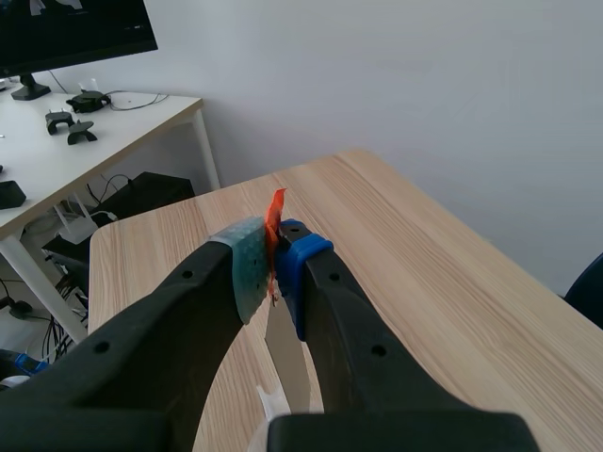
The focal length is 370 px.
I'd like to know the distance between the white desk at <94, 128> and the spot at pixel <122, 93>. It may not be in the frame, in which case answer "n/a".
279 millimetres
